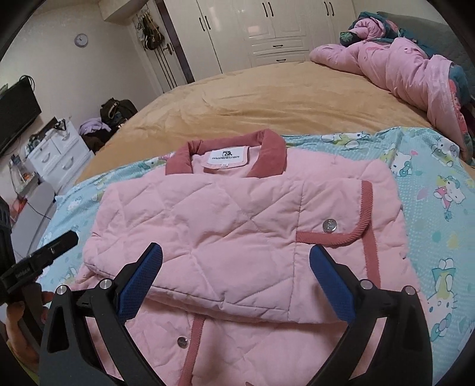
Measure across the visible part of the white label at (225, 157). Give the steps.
Physical size ≈ 7.2 cm
Opposite edges: (208, 160), (244, 154)
Apparent size = sqrt((244 - 208)^2 + (160 - 154)^2) = 36 px
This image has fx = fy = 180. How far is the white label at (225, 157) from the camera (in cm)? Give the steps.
Distance from the camera = focal length * physical size / apparent size = 180 * 7.2 / 36 = 36.0 cm
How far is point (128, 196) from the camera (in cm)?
27.1
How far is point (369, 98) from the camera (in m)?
0.471
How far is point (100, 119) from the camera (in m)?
1.341
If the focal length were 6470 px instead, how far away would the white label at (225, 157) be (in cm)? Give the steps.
Distance from the camera = focal length * physical size / apparent size = 6470 * 7.2 / 36 = 1294.0 cm
